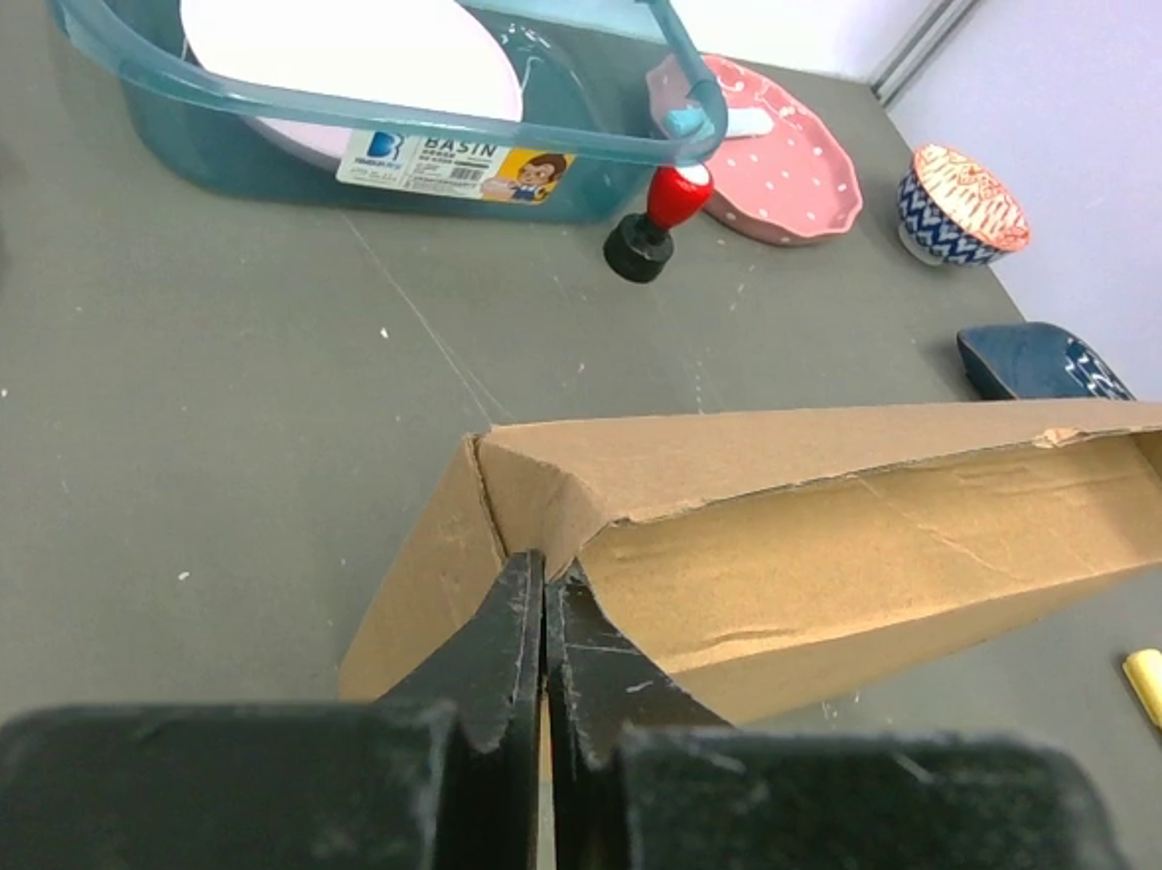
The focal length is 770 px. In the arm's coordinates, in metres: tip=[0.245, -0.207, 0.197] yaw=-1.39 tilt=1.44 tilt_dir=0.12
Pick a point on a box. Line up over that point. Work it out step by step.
Box: at (792, 557)
Where the gripper would land: (545, 574)
Error right in the image ~ 0.079 m
Error up in the image ~ 0.027 m
Image right, in the arm's axes = (cos(yaw), sin(yaw)) = (cos(-1.39), sin(-1.39)) = (0.180, -0.984)
Image up, in the arm's axes = (-sin(yaw), cos(yaw)) = (0.984, 0.180)
Move = error right * image right + error up * image up = 0.079 * (0.180, -0.984) + 0.027 * (0.984, 0.180) = (0.041, -0.073) m
New position = tip + move = (0.245, -0.207) + (0.041, -0.073) = (0.286, -0.280) m
Length of the move = sqrt(0.041**2 + (-0.073)**2) = 0.084 m
Lined up before moving (within 0.02 m)? 0.084 >= 0.02, so no
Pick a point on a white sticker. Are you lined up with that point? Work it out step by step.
White sticker: at (383, 158)
Where the gripper would land: (545, 574)
Error right in the image ~ -0.036 m
Error up in the image ~ 0.278 m
Image right, in the arm's axes = (cos(yaw), sin(yaw)) = (cos(-1.39), sin(-1.39)) = (0.180, -0.984)
Image up, in the arm's axes = (-sin(yaw), cos(yaw)) = (0.984, 0.180)
Move = error right * image right + error up * image up = -0.036 * (0.180, -0.984) + 0.278 * (0.984, 0.180) = (0.267, 0.085) m
New position = tip + move = (0.245, -0.207) + (0.267, 0.085) = (0.512, -0.122) m
Length of the move = sqrt(0.267**2 + 0.085**2) = 0.280 m
Lined up (within 0.02 m)? 0.280 >= 0.02, so no
